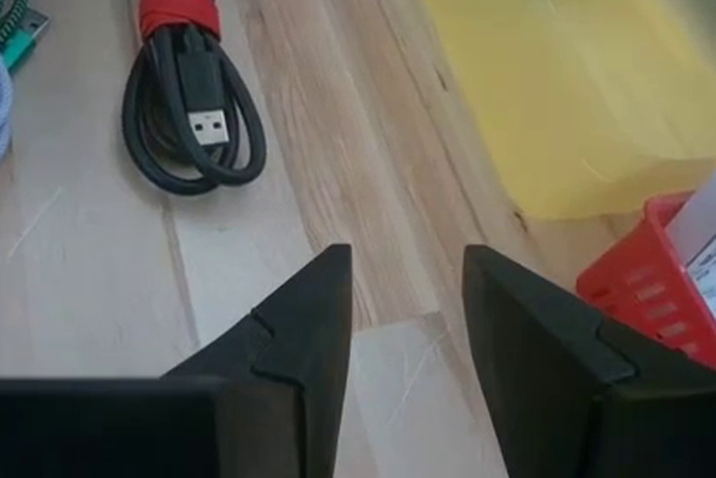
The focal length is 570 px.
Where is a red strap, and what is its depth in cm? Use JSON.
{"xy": [176, 4], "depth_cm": 19.6}
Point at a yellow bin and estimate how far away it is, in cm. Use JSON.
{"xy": [629, 32], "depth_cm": 38.6}
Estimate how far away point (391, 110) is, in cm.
25.2
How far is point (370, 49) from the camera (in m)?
0.268
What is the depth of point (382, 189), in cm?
22.8
